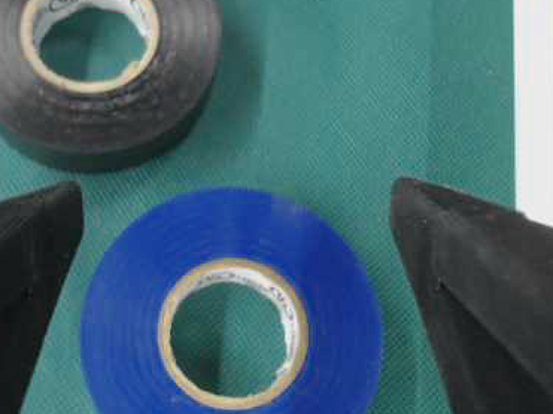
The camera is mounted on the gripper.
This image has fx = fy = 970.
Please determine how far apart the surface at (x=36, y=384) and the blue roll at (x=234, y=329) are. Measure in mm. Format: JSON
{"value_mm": 53}

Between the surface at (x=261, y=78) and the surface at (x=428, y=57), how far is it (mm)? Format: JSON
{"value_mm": 50}

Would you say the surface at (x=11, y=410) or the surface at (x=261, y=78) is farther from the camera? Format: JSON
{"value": "surface at (x=261, y=78)"}

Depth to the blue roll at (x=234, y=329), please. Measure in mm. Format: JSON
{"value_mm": 256}

